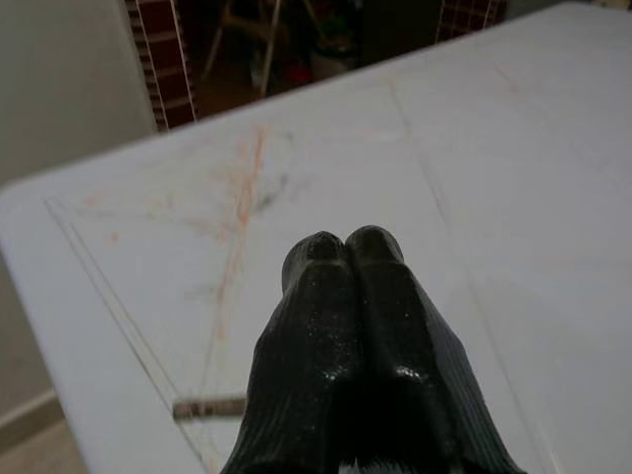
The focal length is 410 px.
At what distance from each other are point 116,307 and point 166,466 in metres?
0.074

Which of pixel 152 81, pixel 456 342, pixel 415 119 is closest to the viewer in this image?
pixel 456 342

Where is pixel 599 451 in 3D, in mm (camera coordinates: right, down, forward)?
(91, 69, 131)

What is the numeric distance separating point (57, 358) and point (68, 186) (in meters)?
0.129

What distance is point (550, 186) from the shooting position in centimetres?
24.6

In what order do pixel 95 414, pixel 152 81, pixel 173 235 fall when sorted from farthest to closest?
pixel 152 81 → pixel 173 235 → pixel 95 414

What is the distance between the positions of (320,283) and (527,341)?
128 millimetres

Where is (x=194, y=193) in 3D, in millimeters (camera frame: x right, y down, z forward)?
(-71, -26, 239)

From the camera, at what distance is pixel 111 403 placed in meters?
0.142

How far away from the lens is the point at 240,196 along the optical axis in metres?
0.236

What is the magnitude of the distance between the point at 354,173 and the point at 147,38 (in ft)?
1.548

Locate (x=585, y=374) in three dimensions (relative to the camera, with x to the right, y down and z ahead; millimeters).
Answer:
(100, 51, 151)

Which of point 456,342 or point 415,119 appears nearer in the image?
point 456,342

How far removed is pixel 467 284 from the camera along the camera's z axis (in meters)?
0.185

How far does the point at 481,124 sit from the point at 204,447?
284mm

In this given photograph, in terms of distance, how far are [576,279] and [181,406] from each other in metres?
0.178

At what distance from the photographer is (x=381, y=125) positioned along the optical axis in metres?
0.304

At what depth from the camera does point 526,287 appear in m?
0.184

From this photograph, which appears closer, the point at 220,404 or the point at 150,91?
the point at 220,404

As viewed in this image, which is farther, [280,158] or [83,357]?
[280,158]

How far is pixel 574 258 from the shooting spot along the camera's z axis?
0.199m

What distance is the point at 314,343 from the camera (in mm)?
61

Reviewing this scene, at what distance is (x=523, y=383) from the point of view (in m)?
0.148
